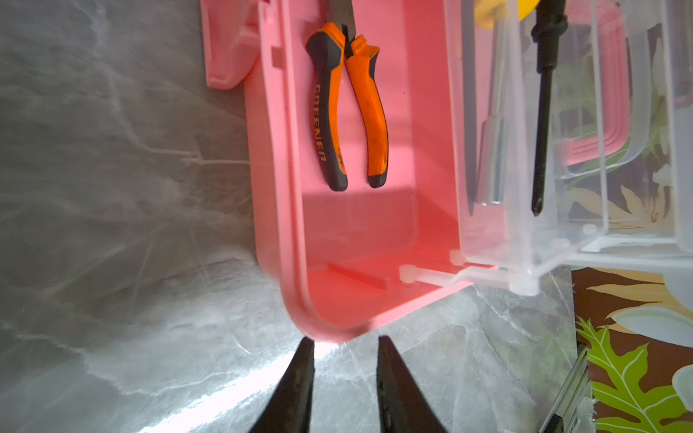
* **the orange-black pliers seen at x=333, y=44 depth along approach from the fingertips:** 110 millimeters
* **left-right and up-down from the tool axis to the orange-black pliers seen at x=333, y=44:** 5 millimeters to the left, 107 millimeters up
